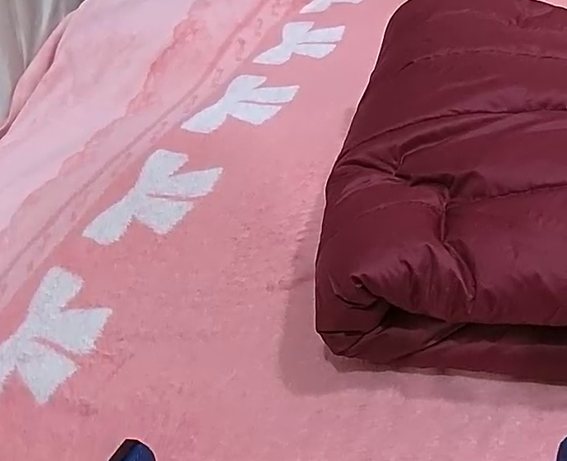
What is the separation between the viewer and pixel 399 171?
0.766 feet

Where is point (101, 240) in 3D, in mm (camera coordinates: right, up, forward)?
(-140, -5, 374)

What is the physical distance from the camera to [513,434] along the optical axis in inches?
7.30

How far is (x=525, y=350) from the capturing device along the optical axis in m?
0.19

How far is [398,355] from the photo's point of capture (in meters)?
0.21

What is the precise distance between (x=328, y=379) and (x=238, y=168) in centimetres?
21.7

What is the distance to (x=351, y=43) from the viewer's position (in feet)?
1.83

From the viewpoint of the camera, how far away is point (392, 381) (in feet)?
0.73

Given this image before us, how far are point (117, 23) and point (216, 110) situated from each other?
299 mm

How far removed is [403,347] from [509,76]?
14.9 cm

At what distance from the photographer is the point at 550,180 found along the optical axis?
18.6 cm

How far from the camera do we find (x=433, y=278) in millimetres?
187

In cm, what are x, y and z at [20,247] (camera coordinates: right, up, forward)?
(-23.1, -0.9, 40.3)

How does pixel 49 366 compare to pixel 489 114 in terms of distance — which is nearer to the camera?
pixel 489 114

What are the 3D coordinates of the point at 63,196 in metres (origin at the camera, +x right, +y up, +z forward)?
(-0.209, 0.036, 0.451)

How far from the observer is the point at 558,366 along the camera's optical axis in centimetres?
18.8

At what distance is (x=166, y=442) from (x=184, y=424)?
0.043ft

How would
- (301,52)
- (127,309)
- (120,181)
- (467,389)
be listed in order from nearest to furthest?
1. (467,389)
2. (127,309)
3. (120,181)
4. (301,52)

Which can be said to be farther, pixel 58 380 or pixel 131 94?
pixel 131 94

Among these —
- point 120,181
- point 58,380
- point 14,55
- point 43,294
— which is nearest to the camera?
point 58,380

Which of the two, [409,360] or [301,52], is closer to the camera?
[409,360]

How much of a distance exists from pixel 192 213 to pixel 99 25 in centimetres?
46.7

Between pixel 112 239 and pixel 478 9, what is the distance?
309 millimetres
